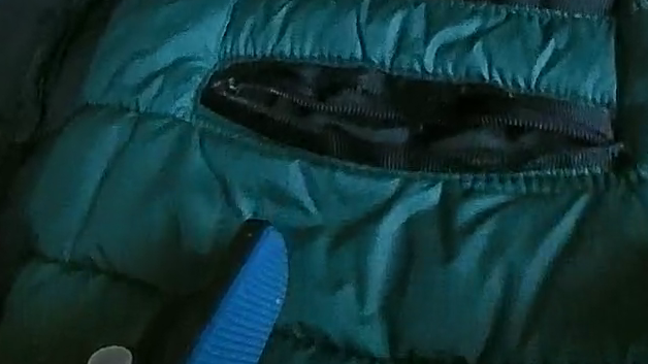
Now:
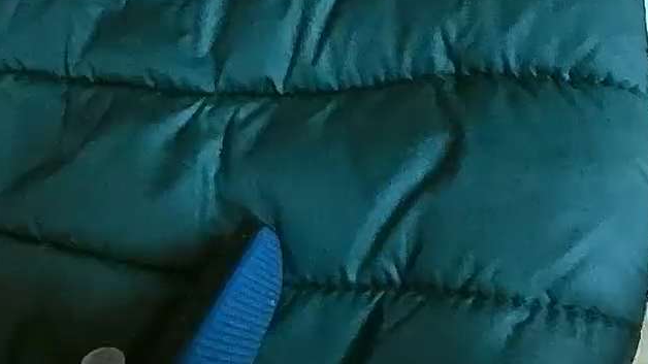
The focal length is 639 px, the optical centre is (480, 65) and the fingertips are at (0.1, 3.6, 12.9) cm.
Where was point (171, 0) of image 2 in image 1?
[315, 230]
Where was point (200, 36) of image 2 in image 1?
[366, 290]
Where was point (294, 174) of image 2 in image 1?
out of view
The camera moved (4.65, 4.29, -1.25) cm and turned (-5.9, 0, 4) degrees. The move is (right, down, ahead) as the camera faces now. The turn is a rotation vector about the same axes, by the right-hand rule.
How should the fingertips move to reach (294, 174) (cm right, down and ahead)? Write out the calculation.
Match in image 1: out of view, so can't triangulate
Depth by eye ~ 11.9 cm
Right of the camera ~ -3.6 cm
Down from the camera ~ 2.1 cm
Offset = (right, down, depth) - fingertips = (-3.6, 2.1, 11.9) - (0.1, 3.6, 12.9) = (-3.7, -1.5, -1.0) cm
If I closed now, would that point be between the fingertips? maybe
